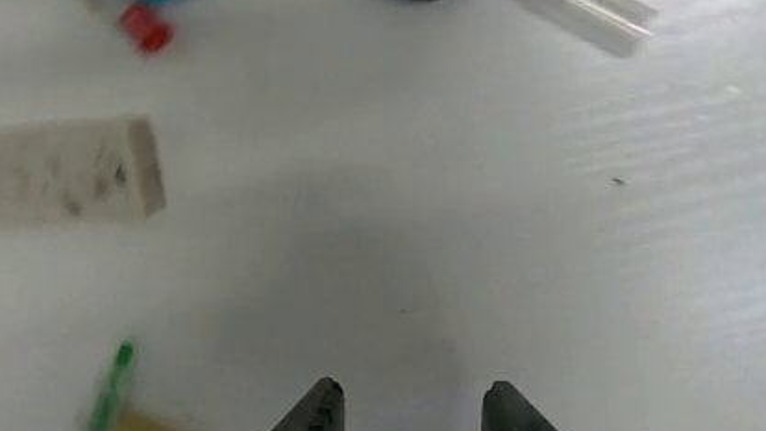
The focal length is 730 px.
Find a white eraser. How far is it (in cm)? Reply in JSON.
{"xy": [49, 172], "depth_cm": 15.1}
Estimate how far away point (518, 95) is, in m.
0.15
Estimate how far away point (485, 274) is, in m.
0.16
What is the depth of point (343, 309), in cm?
16.7
